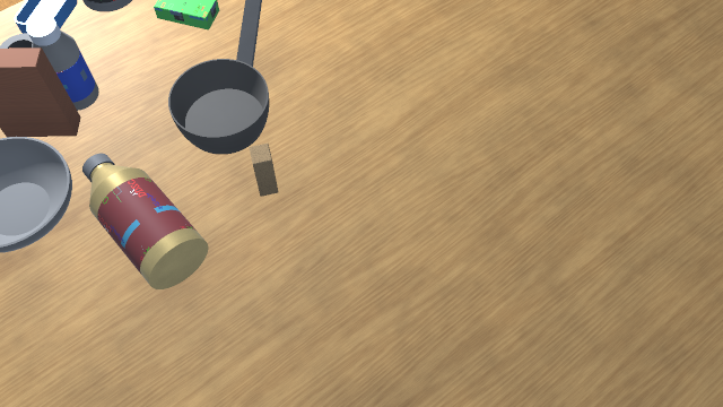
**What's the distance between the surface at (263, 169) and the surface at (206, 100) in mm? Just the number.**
156

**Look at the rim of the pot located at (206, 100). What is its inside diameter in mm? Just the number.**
105

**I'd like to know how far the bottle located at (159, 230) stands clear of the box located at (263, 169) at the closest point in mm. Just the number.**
80

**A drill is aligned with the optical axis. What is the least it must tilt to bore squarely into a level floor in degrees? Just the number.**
30

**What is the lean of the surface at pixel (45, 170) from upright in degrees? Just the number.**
54

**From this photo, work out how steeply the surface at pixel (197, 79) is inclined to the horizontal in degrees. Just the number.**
81

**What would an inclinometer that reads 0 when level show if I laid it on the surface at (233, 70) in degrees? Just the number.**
83

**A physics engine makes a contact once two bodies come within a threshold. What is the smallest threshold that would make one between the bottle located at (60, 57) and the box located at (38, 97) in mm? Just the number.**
10

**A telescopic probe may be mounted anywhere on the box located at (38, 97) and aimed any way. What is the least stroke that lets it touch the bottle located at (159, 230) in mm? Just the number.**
73

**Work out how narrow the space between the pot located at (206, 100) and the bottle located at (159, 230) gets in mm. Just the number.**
60

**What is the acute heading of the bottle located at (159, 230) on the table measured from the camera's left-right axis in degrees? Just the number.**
48

